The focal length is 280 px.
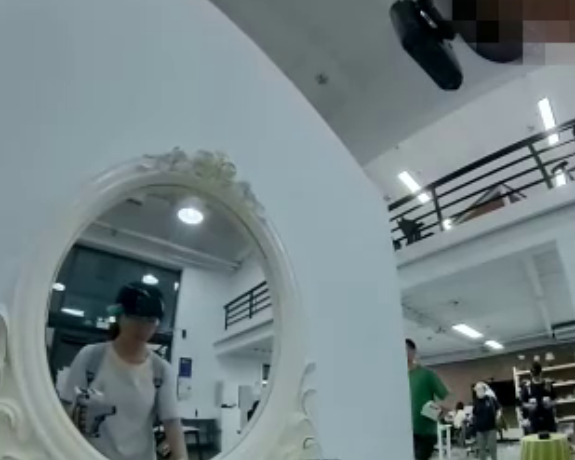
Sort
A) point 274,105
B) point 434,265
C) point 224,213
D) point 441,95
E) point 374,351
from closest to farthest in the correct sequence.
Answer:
point 224,213 < point 374,351 < point 274,105 < point 434,265 < point 441,95

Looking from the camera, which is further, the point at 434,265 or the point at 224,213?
the point at 434,265

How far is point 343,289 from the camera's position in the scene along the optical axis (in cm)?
82.8

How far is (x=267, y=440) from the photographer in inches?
17.10

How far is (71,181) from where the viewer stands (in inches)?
18.57

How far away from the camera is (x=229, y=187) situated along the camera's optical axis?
66.7 centimetres

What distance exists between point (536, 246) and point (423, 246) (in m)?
1.28

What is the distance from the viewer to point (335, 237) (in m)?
0.93

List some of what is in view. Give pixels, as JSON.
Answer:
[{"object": "oval mirror", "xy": [144, 354]}]

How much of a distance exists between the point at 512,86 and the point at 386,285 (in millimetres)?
4465

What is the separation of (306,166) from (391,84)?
391.0 cm

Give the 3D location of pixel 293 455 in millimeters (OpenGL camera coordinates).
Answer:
(1, -450, -446)

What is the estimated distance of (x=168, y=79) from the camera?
0.76 meters

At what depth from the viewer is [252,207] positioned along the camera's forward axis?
684 mm

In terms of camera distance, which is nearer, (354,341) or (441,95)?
(354,341)

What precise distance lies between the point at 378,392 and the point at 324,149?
949 mm

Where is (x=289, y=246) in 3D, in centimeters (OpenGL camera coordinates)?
(0.4, -4.3, -74.0)

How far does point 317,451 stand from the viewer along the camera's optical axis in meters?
0.48
